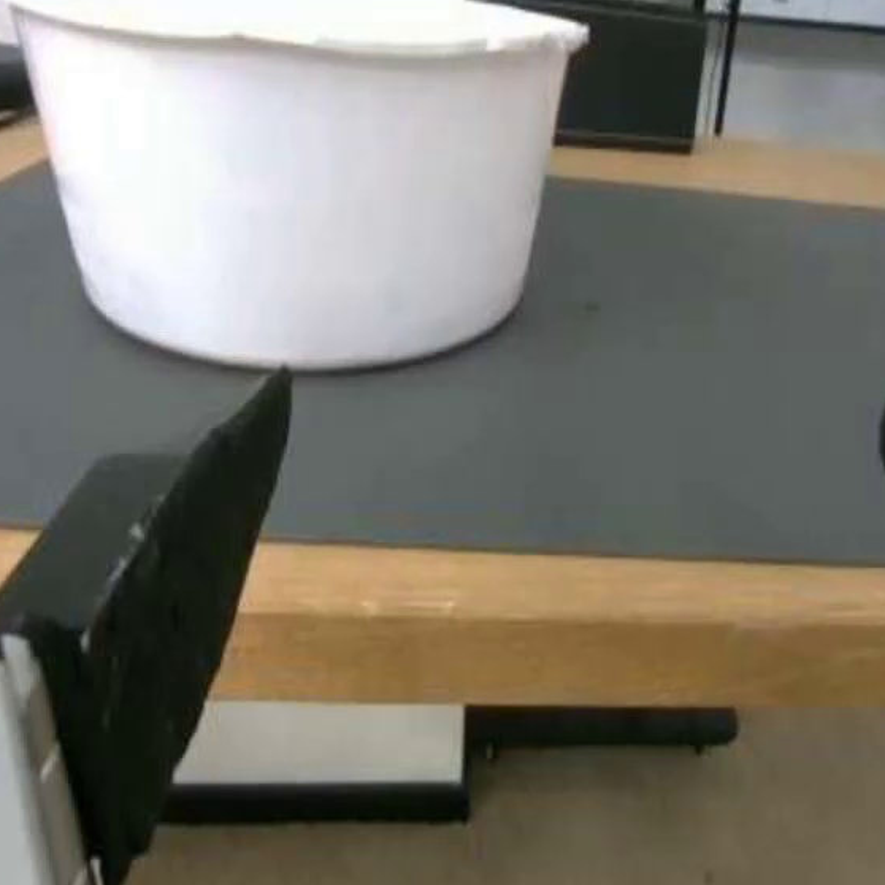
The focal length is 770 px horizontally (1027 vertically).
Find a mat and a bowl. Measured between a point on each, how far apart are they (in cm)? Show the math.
Mat: pixel (749, 368), depth ≈ 33.6 cm
Bowl: pixel (295, 186), depth ≈ 25.4 cm
Gap in the image plane ≈ 17.9 cm
Depth gap = 33.6 - 25.4 = 8.2 cm
Total distance = sqrt(gap in the image plane^2 + depth gap^2) = sqrt(17.9^2 + 8.2^2) = 19.7 cm
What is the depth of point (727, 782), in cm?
119.4
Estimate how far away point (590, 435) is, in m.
0.280
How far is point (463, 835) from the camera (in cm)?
107.8
